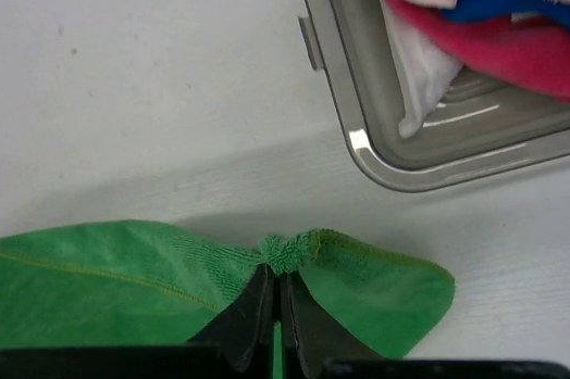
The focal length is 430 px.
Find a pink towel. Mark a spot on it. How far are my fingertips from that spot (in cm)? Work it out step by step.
Where the fingertips would meet: at (277, 275), depth ≈ 14.9 cm
Pink towel: at (530, 53), depth ≈ 27.0 cm
Forward = object depth - fingertip depth = 27.0 - 14.9 = 12.1 cm
Right of the fingertips ≈ 16.0 cm
Down from the fingertips ≈ -12.7 cm
Distance = sqrt(forward^2 + right^2 + down^2) = sqrt(12.1^2 + 16.0^2 + (-12.7)^2) = 23.7 cm
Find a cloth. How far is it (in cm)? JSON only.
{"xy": [124, 282], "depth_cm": 36.8}
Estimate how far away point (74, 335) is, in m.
0.379
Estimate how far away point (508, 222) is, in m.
0.326
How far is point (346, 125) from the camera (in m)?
0.267
